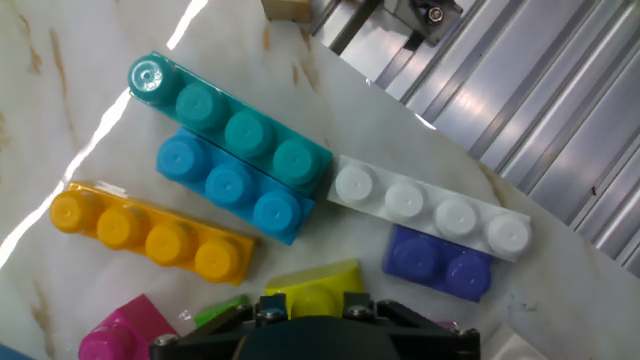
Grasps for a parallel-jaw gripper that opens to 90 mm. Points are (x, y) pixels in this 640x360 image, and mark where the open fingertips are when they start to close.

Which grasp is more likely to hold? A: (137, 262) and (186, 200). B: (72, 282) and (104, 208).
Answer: A

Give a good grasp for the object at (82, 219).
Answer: [[148, 270], [174, 194]]

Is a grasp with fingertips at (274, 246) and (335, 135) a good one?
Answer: No

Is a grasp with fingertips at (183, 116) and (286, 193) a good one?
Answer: No

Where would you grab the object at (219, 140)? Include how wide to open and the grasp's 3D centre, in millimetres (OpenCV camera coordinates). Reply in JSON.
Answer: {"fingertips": [[192, 208], [259, 92]], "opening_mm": 84, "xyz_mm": [-61, -16, 282]}

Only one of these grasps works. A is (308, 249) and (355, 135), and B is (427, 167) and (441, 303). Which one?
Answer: B

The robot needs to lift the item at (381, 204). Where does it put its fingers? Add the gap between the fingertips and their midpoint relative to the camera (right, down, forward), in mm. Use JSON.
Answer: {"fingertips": [[395, 292], [436, 170]], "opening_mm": 85, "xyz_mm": [61, 36, 297]}

